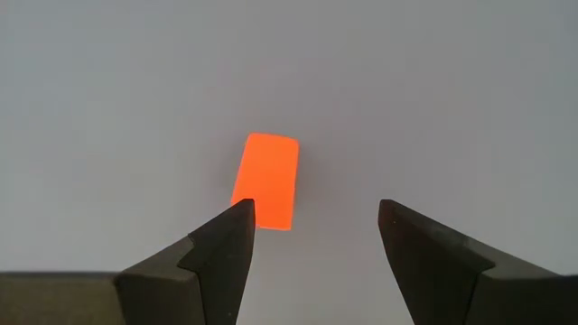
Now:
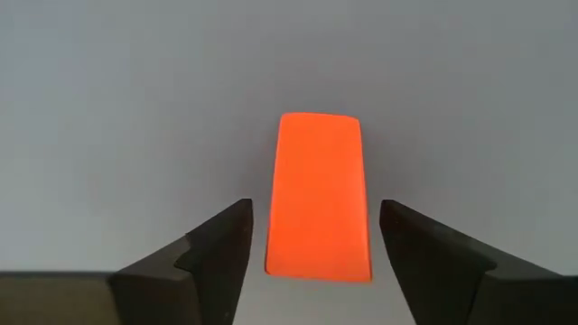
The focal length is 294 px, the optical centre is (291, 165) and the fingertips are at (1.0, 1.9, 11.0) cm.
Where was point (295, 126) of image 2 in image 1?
[257, 143]
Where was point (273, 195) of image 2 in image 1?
[233, 197]
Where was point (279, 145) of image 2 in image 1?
[243, 158]
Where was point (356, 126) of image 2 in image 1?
[296, 146]
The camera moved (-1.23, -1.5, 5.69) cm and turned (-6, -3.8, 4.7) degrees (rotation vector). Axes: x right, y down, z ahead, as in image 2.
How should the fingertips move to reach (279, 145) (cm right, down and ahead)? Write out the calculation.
In image 1: (243, 158)
Lens distortion: small
Corrected for the turn = (243, 158) rotated by (6, 3.8, -4.7) degrees = (261, 130)
Disparity in x = 261 - 279 = -18 px
Pixels from centre = 261 - 291 = -30 px
Depth = (focal length * move right - pixels from centre * move ahead) / disparity = (294 * (-1.23) - (-30) * 5.69) / (-18) = (-361.62 - (-170.7)) / (-18) = -190.92 / (-18) = 10.6 cm
Right of the camera = (x - centre x) * depth / focal length = (279 - 291) * 10.6 / 294 = -0.4 cm
Down from the camera = (y - centre y) * depth / focal length = (145 - 165) * 10.6 / 294 = -0.7 cm
Offset = (right, down, depth) - fingertips = (-0.4, -0.7, 10.6) - (1.0, 1.9, 11.0) = (-1.4, -2.6, -0.4) cm
Would closing now pinch that exact spot? no
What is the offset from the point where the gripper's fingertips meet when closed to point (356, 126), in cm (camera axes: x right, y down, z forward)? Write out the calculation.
In image 1: (296, 146)
Lens distortion: small
Corrected for the turn = (296, 146) rotated by (6, 3.8, -4.7) degrees = (313, 114)
Disparity in x = 313 - 356 = -43 px
Pixels from centre = 313 - 291 = 22 px
Depth = (focal length * move right - pixels from centre * move ahead) / disparity = (294 * (-1.23) - 22 * 5.69) / (-43) = (-361.62 - 125.18) / (-43) = -486.8 / (-43) = 11.3 cm
Right of the camera = (x - centre x) * depth / focal length = (356 - 291) * 11.3 / 294 = 2.5 cm
Down from the camera = (y - centre y) * depth / focal length = (126 - 165) * 11.3 / 294 = -1.5 cm
Offset = (right, down, depth) - fingertips = (2.5, -1.5, 11.3) - (1.0, 1.9, 11.0) = (1.5, -3.4, 0.3) cm
Would closing now pinch that exact spot? no
